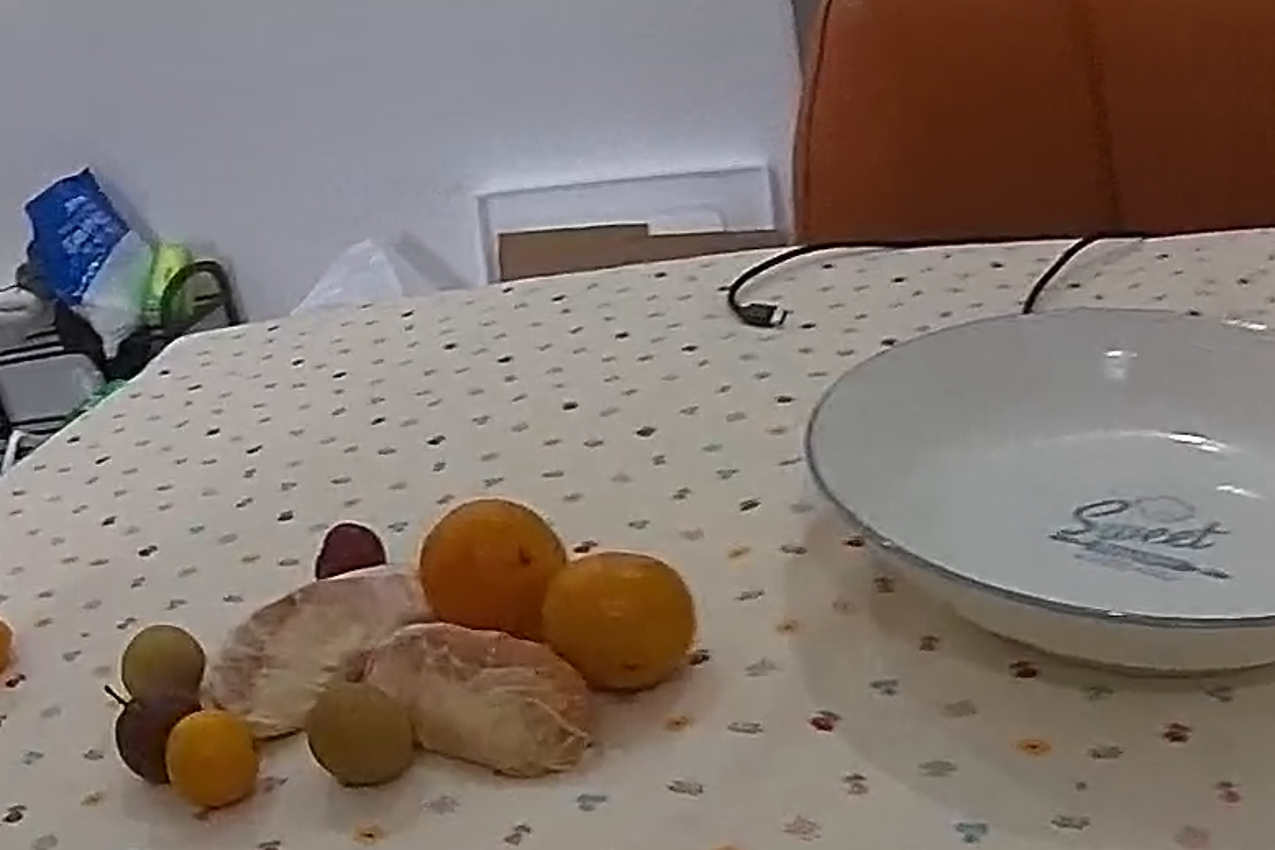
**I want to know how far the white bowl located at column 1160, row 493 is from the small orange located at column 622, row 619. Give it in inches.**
7.4 inches.

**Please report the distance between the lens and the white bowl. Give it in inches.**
14.1 inches.

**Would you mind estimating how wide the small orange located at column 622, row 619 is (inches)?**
1.6 inches.

